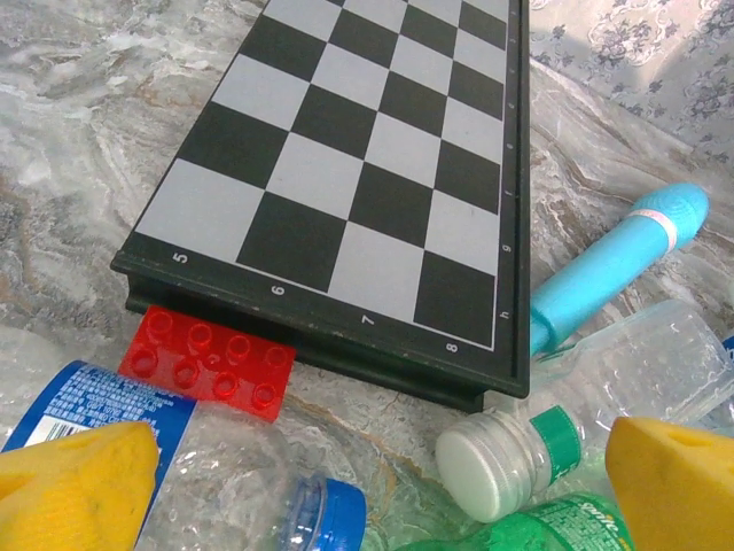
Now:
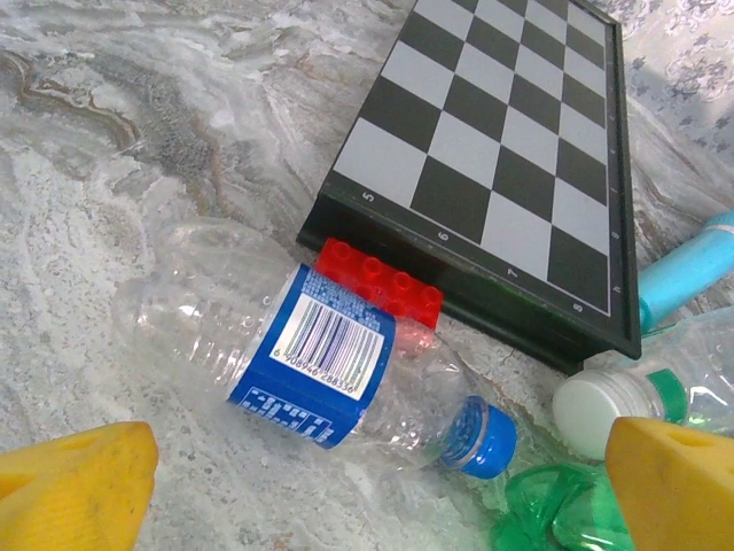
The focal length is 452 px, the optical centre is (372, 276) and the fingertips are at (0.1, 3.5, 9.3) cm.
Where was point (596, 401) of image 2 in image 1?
[469, 458]
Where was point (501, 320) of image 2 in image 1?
[377, 366]
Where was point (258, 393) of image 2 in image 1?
out of view
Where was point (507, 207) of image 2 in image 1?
[367, 238]
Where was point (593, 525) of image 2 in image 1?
out of view
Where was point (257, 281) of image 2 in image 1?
out of view
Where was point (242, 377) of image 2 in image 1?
out of view
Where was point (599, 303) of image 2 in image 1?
[480, 337]
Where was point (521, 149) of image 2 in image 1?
[390, 163]
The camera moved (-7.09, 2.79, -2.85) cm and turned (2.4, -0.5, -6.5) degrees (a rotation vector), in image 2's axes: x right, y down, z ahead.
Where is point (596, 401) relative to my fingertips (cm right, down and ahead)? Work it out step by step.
In image 1: (469, 458)
Lens distortion: small
Without the rotation = (469, 458) rotated by (-2.4, 0.5, 6.5) degrees = (452, 491)
Parallax in x = 452 - 596 = -144 px
Pixels from centre = 452 - 372 = 80 px
Depth = (focal length · move right - pixels from centre · move ahead) / parallax = (452 · (-7.09) - 80 · (-2.85)) / (-144) = (-3204.68 - (-228)) / (-144) = -2976.68 / (-144) = 20.7 cm
Right of the camera = (x - centre x) · depth / focal length = (596 - 372) · 20.7 / 452 = 10.3 cm
Down from the camera = (y - centre y) · depth / focal length = (401 - 276) · 20.7 / 452 = 5.7 cm
From the fingertips = (right, down, depth) - fingertips = (10.3, 5.7, 20.7) - (0.1, 3.5, 9.3) = (10.2, 2.2, 11.4) cm
Between the fingers? no
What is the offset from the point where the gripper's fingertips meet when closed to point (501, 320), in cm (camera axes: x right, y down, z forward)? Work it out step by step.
In image 1: (377, 366)
Lens distortion: small
Without the rotation = (377, 366) rotated by (-2.4, 0.5, 6.5) degrees = (370, 386)
Parallax in x = 370 - 501 = -131 px
Pixels from centre = 370 - 372 = -2 px
Depth = (focal length · move right - pixels from centre · move ahead) / parallax = (452 · (-7.09) - (-2) · (-2.85)) / (-131) = (-3204.68 - 5.7) / (-131) = -3210.38 / (-131) = 24.5 cm
Right of the camera = (x - centre x) · depth / focal length = (501 - 372) · 24.5 / 452 = 7.0 cm
Down from the camera = (y - centre y) · depth / focal length = (320 - 276) · 24.5 / 452 = 2.4 cm
From the fingertips = (right, down, depth) - fingertips = (7.0, 2.4, 24.5) - (0.1, 3.5, 9.3) = (6.9, -1.1, 15.2) cm
Between the fingers? no
